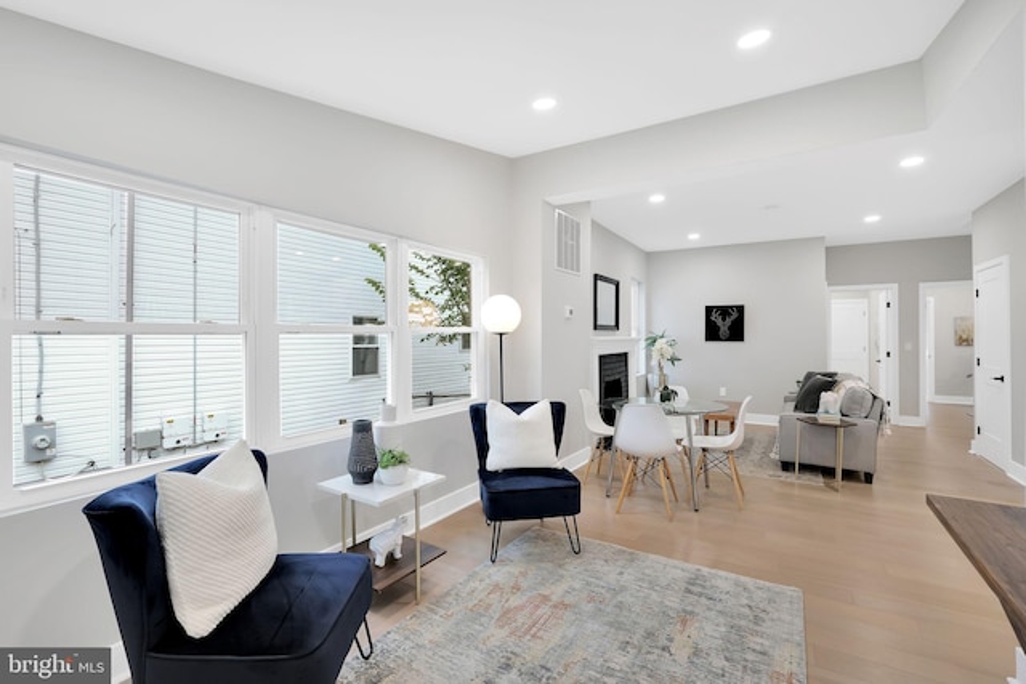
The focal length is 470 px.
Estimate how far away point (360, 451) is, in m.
2.50
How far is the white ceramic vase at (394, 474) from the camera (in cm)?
243.9
